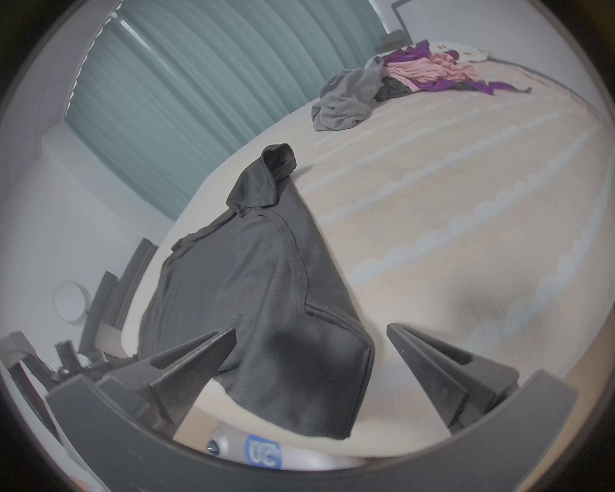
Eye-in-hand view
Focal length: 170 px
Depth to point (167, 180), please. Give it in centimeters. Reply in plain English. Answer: Relative to the camera, point (167, 180) sits at a depth of 158.2cm.
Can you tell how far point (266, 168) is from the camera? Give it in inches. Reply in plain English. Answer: Relative to the camera, point (266, 168) sits at a depth of 8.9in.
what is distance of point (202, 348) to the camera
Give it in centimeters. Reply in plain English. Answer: Point (202, 348) lies at roughly 6.0cm from the camera.
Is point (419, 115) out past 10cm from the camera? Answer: yes
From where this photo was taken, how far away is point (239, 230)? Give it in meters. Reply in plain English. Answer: The camera sees point (239, 230) at a depth of 0.278m.
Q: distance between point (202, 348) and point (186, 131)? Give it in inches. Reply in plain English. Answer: The 3D distance between point (202, 348) and point (186, 131) comes to 78.5in.
